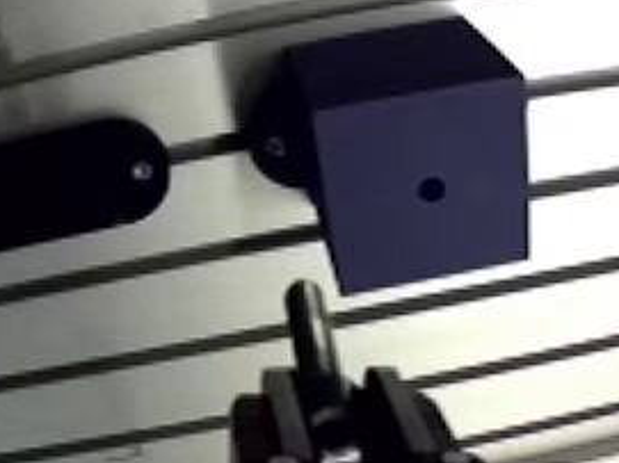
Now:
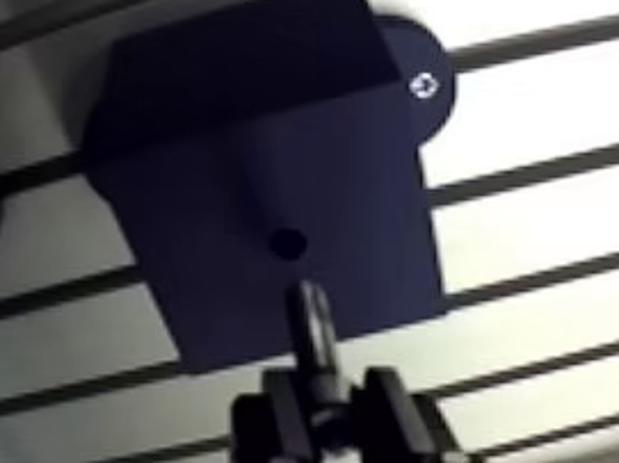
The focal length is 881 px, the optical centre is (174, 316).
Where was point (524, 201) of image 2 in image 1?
[560, 206]
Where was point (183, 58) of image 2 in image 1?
[351, 58]
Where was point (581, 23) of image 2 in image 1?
[610, 71]
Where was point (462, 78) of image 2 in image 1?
[526, 104]
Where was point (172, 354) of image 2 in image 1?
[276, 318]
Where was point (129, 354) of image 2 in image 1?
[240, 316]
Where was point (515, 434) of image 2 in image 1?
[534, 414]
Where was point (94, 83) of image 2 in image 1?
[262, 78]
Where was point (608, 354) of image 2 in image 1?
[612, 346]
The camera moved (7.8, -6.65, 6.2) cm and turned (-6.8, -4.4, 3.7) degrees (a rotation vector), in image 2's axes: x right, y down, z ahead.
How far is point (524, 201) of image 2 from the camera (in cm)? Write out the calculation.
In image 1: (560, 206)
Lens distortion: too large to triangulate
Depth by eye ≈ 29.1 cm
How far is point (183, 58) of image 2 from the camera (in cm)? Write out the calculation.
In image 1: (351, 58)
Lens distortion: too large to triangulate
Depth by eye ≈ 22.8 cm
